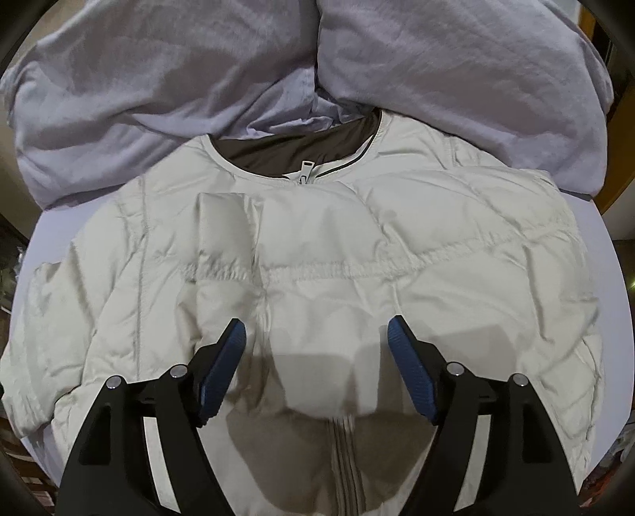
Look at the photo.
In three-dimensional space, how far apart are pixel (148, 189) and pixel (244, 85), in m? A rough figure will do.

They're about 0.16 m apart.

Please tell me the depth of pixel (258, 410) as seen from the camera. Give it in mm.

I'd estimate 112 mm.

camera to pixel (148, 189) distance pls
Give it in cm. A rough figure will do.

About 21 cm from the camera.

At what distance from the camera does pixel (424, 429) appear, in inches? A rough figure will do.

Approximately 4 in.

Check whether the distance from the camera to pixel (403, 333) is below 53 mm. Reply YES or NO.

NO

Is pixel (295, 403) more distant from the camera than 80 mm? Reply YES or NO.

YES

